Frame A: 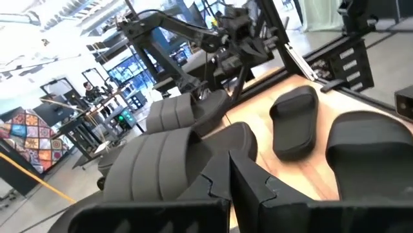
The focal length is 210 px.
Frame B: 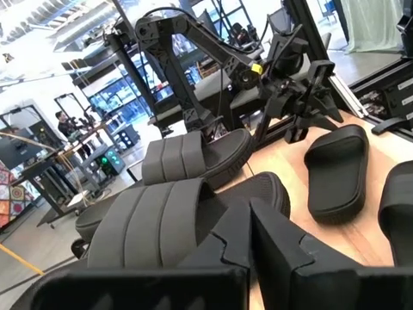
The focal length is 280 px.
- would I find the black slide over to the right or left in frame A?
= right
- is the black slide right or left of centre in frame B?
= right
